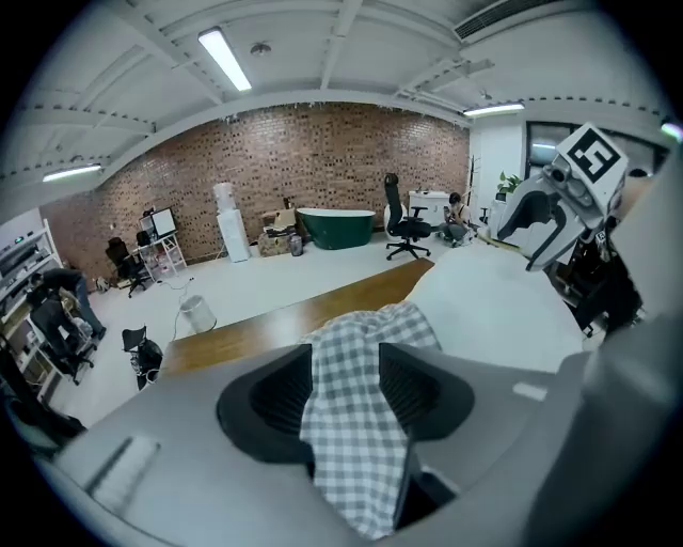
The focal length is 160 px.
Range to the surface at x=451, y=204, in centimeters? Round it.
264 centimeters
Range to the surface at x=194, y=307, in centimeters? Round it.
115 centimeters
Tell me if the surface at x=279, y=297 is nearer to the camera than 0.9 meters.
no
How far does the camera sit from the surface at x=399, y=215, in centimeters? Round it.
218 centimeters
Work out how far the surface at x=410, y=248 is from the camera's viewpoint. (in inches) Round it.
90 inches
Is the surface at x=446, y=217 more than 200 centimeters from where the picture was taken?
yes
